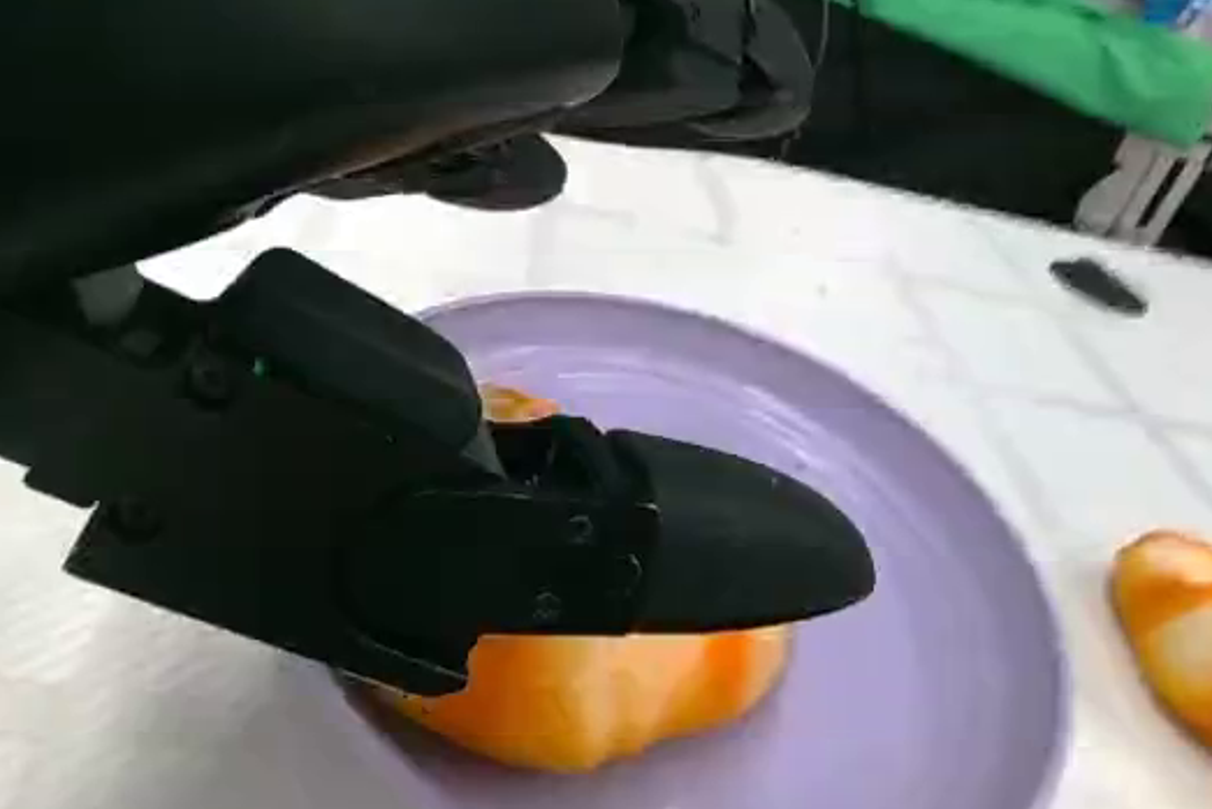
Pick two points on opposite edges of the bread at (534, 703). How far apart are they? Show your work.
Real span ≈ 8.0 cm
Edge pixels: (397, 707), (761, 697)
Apparent span = √((761 - 397)² + (707 - 697)²) = 364 px
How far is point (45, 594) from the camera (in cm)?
19.4
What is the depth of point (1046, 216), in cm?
78.8
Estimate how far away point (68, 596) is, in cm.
19.5
